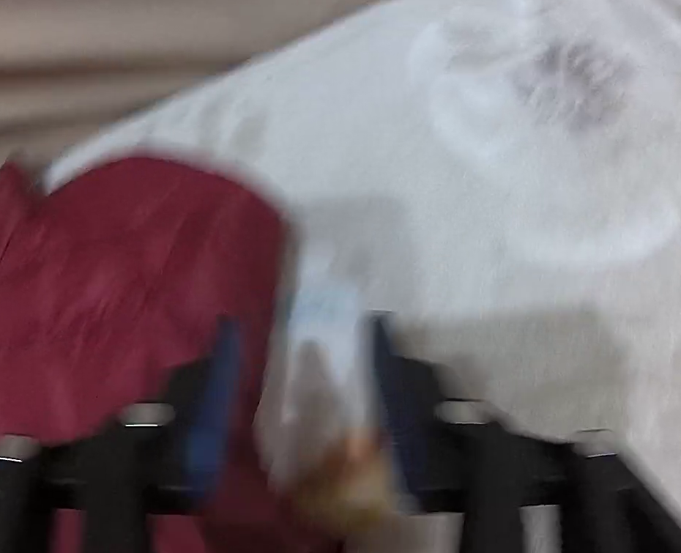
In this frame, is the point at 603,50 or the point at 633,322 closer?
the point at 633,322

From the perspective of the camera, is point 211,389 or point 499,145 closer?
point 211,389

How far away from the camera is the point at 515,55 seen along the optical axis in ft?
0.64

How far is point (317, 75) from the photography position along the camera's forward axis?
234 millimetres

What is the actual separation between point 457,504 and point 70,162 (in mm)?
316

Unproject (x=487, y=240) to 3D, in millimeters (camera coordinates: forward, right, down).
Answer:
(167, 57, -13)

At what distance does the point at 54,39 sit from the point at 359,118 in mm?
200

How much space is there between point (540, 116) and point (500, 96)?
0.02 meters

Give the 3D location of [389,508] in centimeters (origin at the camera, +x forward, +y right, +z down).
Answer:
(13.8, 1.8, 7.9)

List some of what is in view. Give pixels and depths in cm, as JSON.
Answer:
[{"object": "blanket", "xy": [553, 237], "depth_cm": 15.7}]

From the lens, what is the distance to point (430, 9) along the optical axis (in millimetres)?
230

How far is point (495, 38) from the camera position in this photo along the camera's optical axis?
0.20 m

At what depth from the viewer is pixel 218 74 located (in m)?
0.27

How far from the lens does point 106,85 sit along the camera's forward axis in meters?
0.26

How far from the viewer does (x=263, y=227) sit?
190 mm

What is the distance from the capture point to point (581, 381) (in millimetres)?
133

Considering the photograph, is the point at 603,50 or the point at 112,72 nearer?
the point at 603,50

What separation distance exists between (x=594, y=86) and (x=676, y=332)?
0.12 m
